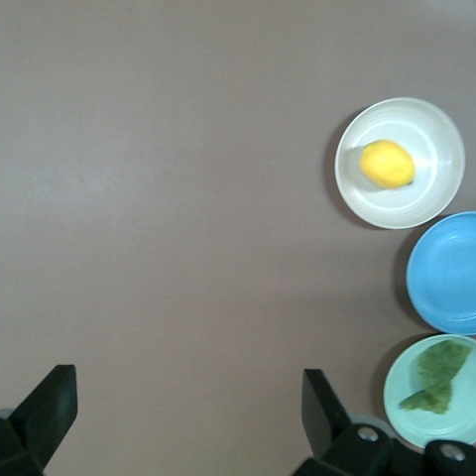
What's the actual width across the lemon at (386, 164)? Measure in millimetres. 80
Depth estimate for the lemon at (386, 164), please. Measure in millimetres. 546
